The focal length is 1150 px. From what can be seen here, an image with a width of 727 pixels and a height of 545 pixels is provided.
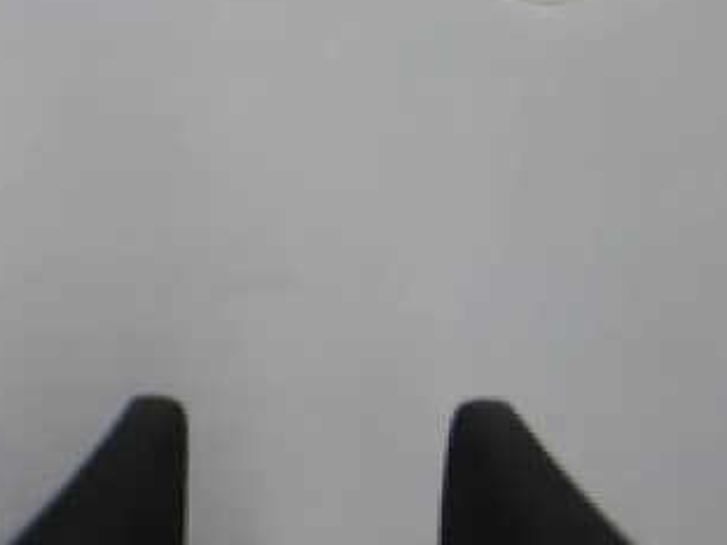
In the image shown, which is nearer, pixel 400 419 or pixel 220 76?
pixel 400 419

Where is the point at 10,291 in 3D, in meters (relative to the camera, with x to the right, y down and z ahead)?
(-0.122, 0.007, 0.396)

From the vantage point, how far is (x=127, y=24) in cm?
47.1

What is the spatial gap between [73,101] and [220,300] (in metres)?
0.11

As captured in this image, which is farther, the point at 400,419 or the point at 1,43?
the point at 1,43

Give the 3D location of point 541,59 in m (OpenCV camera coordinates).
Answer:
(0.074, -0.088, 0.474)

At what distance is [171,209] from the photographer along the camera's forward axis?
419 millimetres

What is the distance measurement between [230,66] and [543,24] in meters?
0.14

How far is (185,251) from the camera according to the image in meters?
0.41

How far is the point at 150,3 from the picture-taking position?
1.571ft

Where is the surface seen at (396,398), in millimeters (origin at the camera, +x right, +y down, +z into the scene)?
(10, 41, 383)

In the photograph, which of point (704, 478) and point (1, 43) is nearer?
point (704, 478)

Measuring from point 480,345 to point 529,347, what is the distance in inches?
0.65

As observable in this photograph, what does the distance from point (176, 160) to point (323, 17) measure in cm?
9.8

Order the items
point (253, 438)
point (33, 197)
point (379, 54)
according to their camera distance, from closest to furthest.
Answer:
point (253, 438) → point (33, 197) → point (379, 54)

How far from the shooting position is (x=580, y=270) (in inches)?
16.40

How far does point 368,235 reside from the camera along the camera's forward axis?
41.9cm

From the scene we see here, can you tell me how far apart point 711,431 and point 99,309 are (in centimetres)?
20.5

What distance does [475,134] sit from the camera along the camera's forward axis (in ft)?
1.47

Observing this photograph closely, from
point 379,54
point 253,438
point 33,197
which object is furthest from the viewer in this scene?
point 379,54

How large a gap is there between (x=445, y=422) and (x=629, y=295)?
8.5 centimetres

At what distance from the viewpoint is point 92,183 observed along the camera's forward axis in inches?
16.68

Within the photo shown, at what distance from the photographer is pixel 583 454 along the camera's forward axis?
37.7cm
